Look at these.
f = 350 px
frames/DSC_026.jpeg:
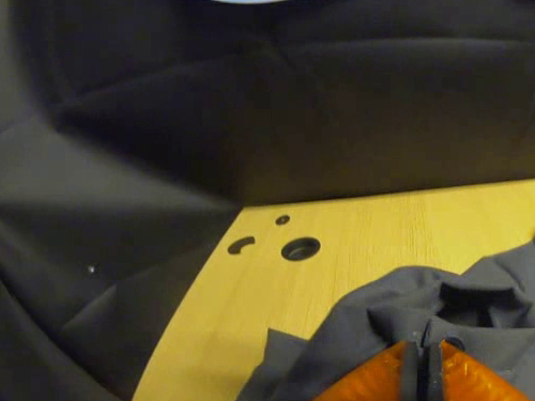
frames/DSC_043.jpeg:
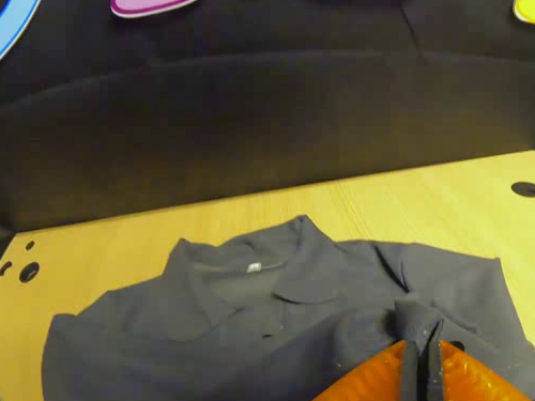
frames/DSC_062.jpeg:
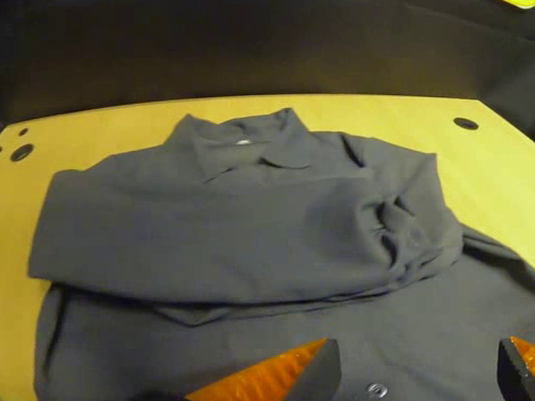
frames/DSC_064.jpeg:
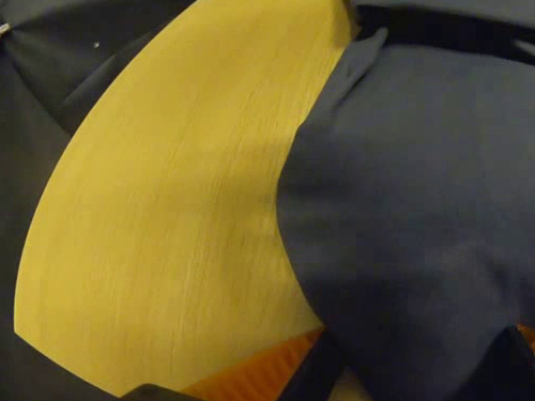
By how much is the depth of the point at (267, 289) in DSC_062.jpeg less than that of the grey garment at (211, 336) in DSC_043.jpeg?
8.8 cm
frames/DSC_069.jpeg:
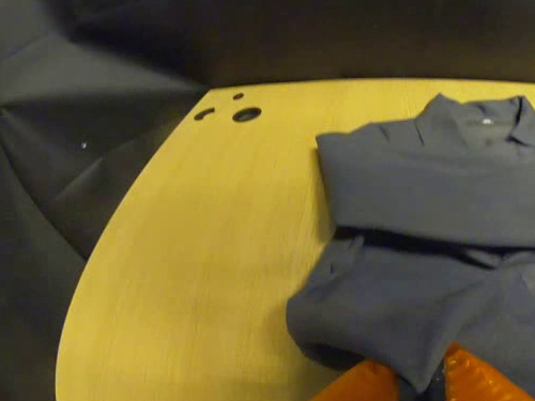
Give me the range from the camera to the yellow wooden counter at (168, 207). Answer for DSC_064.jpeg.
about 22.6 cm
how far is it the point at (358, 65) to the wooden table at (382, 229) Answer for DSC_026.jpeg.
about 23.8 cm
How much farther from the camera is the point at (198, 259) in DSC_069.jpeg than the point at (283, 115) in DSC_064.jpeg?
14.0 cm
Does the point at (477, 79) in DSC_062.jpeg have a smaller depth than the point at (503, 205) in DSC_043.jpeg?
nope
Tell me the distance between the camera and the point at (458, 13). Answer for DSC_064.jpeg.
about 17.2 cm
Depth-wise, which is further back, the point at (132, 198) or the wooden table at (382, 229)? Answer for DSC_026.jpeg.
the point at (132, 198)
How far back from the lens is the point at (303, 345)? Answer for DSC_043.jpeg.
about 28.4 cm
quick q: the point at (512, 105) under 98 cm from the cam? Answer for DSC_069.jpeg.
yep
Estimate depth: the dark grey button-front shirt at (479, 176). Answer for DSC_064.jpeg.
about 14.3 cm
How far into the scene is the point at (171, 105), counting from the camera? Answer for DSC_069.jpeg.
about 73.5 cm
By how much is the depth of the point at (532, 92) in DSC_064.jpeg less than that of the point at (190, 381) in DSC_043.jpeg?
12.2 cm
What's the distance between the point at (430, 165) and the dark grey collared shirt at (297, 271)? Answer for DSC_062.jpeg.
about 31.1 cm
